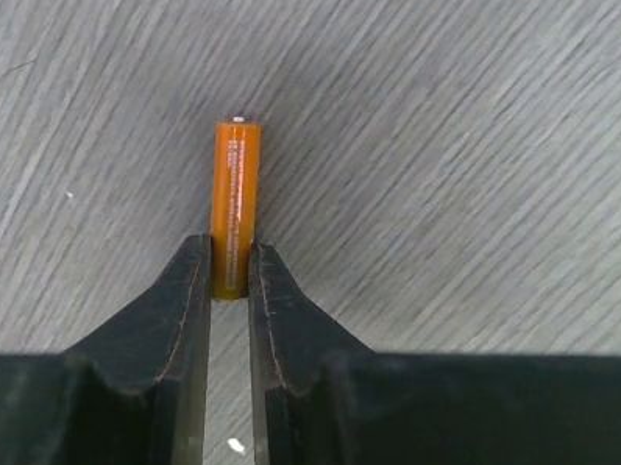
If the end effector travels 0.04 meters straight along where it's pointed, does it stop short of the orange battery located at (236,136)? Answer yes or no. No.
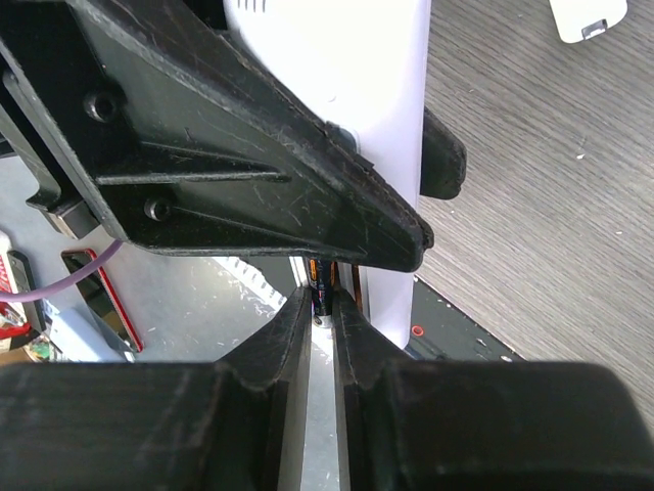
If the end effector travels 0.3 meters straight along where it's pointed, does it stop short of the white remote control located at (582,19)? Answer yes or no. No.
